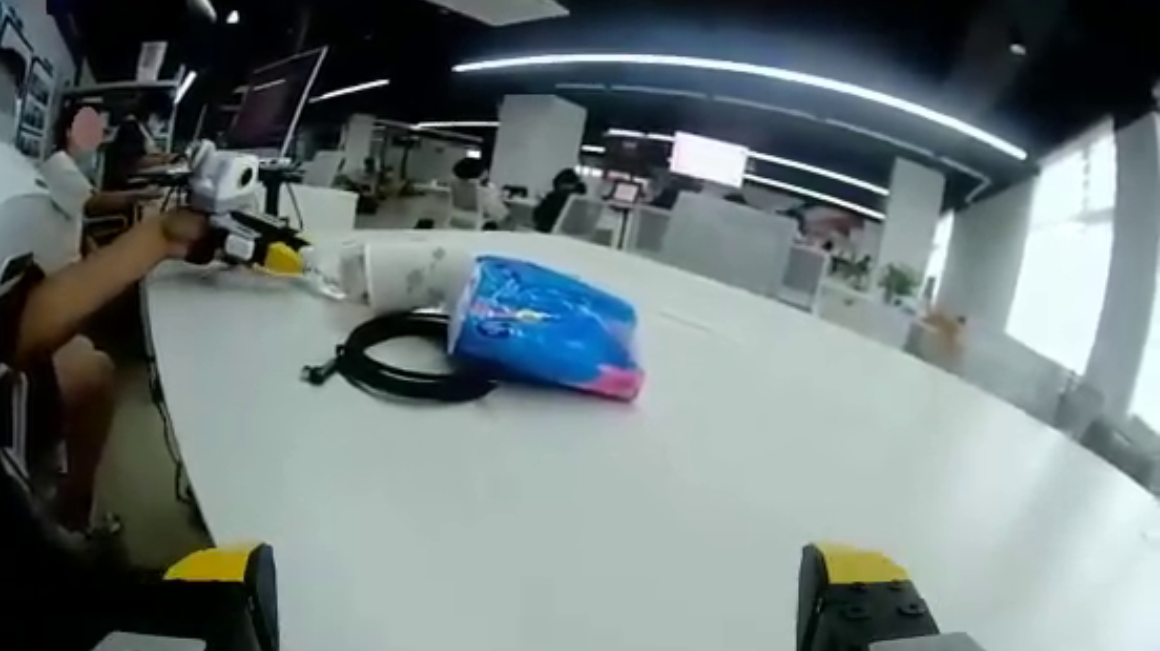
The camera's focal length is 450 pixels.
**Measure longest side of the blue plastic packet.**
about 12.7 centimeters

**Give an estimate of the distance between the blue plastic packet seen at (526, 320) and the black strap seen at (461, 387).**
about 6.4 centimeters

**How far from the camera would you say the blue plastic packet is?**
about 30.0 centimeters

